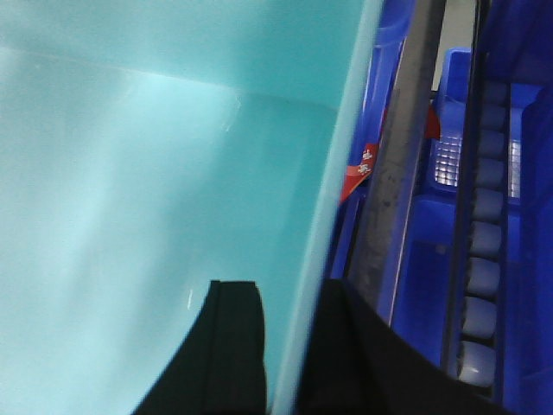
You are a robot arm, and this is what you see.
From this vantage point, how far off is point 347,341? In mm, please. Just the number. 89
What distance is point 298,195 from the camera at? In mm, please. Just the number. 221
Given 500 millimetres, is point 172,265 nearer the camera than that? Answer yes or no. yes
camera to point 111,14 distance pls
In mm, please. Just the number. 208
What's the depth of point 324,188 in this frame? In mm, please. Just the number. 112
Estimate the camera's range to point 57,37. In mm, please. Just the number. 232
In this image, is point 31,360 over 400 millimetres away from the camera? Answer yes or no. no
